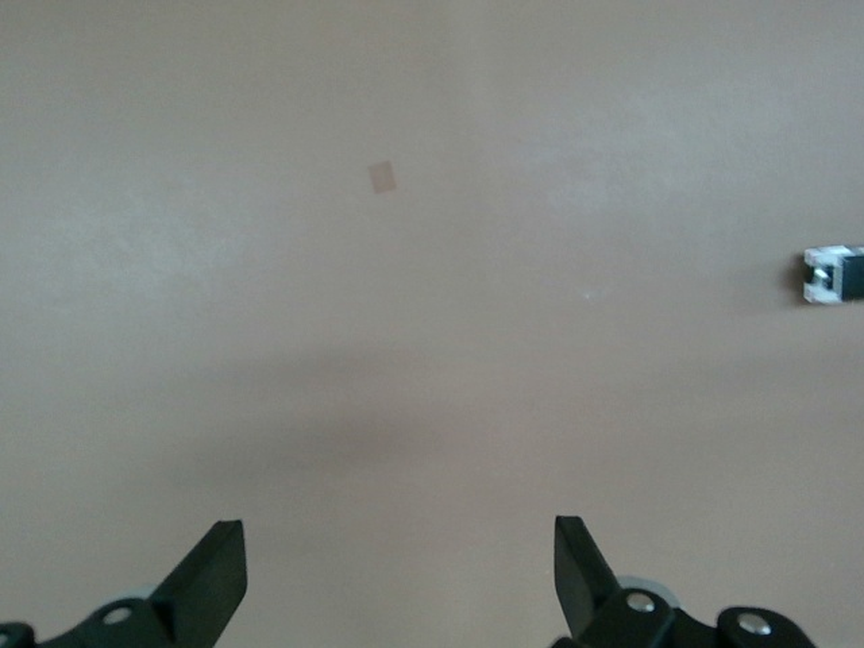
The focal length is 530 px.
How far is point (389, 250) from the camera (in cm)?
55.1
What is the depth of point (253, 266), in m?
0.564
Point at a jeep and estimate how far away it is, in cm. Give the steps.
Location: (830, 273)
Endpoints: (832, 246), (832, 304)
Size in the image = 304 - 246 = 58 px
Actual size ~ 5.7 cm
Distance from the camera = focal length * actual size / size in the image = 530 * 5.7 / 58 = 52.1 cm
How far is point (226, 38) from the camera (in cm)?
53.0
